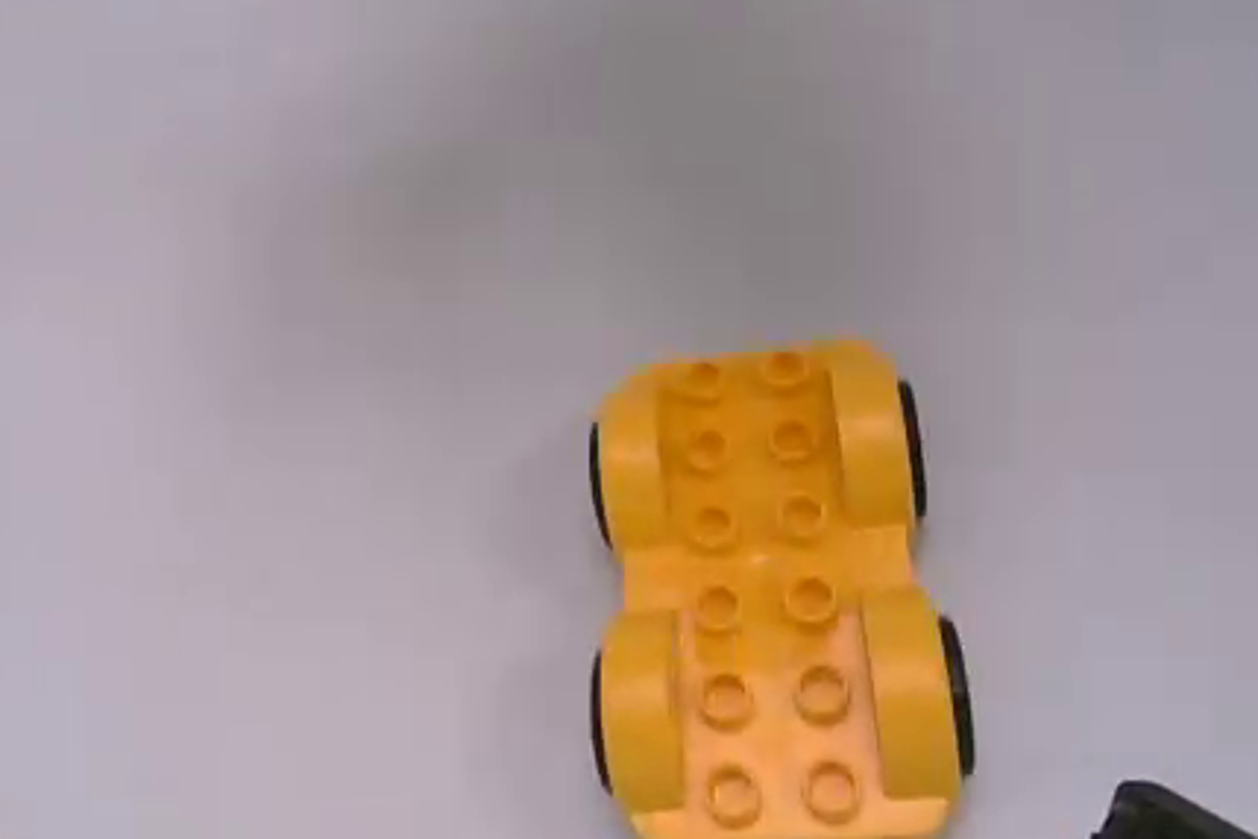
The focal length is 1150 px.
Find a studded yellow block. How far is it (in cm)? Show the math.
Location: (778, 684)
Opposite edges: (612, 624), (918, 587)
Span in the image = √((918 - 612)² + (624 - 587)²) = 308 px
Actual span ≈ 5.2 cm
Depth = focal length · actual span / span in the image = 1150 · 5.2 / 308 = 19.4 cm
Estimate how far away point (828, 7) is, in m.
0.30
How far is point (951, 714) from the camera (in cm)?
17.7
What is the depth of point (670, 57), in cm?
30.7
